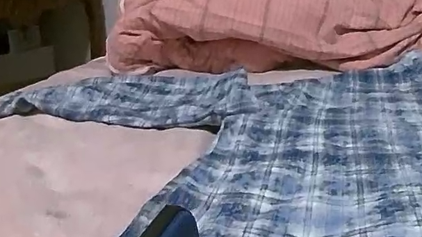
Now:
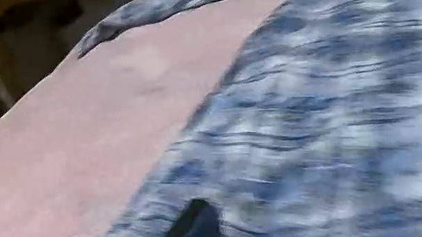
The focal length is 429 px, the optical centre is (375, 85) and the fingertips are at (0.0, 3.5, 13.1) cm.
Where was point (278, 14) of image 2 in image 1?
[177, 183]
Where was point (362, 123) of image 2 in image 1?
out of view
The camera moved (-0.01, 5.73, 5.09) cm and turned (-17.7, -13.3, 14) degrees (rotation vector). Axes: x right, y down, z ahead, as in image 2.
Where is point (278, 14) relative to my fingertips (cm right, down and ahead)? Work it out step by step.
Match in image 1: (177, 183)
Lens distortion: too large to triangulate
Depth ~ 31.9 cm
Right of the camera ~ -7.4 cm
Down from the camera ~ -5.5 cm
Offset = (right, down, depth) - fingertips = (-7.4, -5.5, 31.9) - (0.0, 3.5, 13.1) = (-7.4, -9.0, 18.8) cm
Between the fingers? no
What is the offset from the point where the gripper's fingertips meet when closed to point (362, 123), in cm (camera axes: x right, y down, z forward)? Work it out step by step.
Match in image 1: out of view, so can't triangulate
Depth ~ 16.7 cm
Right of the camera = (x - centre x) * depth / focal length = (362 - 375) * 16.7 / 429 = -0.5 cm
Down from the camera = (y - centre y) * depth / focal length = (123 - 85) * 16.7 / 429 = 1.5 cm
Offset = (right, down, depth) - fingertips = (-0.5, 1.5, 16.7) - (0.0, 3.5, 13.1) = (-0.5, -2.0, 3.6) cm
Between the fingers? no
